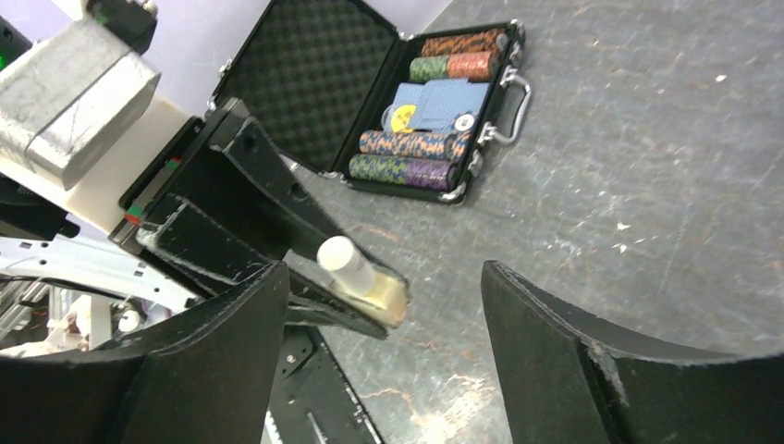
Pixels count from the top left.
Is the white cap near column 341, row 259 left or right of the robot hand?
left
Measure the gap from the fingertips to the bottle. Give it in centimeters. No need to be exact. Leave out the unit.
4
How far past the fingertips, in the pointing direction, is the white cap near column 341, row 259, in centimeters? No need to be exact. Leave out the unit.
1
